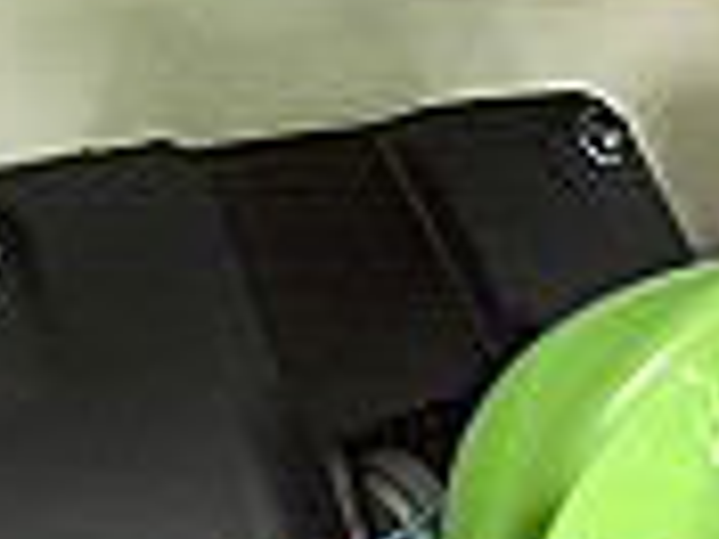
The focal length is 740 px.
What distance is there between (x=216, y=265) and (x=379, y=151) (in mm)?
210

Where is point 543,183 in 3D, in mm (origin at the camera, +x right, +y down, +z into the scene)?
(153, -72, 631)

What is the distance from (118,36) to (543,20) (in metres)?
0.631

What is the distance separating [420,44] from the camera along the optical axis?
39.21 inches

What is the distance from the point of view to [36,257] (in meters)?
0.435

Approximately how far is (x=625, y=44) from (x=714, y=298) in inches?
46.41

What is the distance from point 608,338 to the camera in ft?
0.412

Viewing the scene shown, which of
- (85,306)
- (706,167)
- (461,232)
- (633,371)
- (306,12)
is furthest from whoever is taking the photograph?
(706,167)

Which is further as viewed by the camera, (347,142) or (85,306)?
(347,142)

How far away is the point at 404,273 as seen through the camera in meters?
0.572

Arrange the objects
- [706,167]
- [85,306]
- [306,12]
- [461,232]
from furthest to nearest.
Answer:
1. [706,167]
2. [306,12]
3. [461,232]
4. [85,306]

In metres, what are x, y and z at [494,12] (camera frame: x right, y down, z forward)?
(0.191, -0.370, 1.073)

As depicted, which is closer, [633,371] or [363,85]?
[633,371]

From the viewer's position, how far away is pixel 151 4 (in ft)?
2.727

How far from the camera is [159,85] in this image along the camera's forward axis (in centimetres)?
81.3

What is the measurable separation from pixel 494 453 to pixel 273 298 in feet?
1.292

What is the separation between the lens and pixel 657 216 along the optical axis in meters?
0.677

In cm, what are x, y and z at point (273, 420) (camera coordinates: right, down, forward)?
(-5.2, 9.1, 44.4)

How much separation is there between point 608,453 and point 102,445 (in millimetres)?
339

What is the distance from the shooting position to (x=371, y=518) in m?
0.401

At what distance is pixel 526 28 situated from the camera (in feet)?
3.589

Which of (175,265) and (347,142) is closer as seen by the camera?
(175,265)

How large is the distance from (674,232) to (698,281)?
596mm
